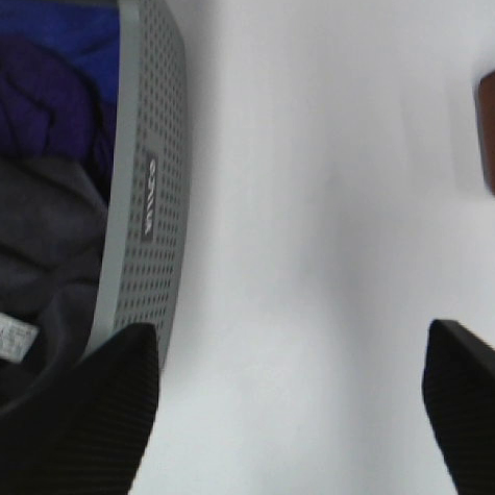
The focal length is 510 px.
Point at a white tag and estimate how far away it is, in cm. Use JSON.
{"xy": [7, 341], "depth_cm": 38.4}
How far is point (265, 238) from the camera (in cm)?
41.7
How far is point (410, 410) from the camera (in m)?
0.396
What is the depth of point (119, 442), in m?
0.096
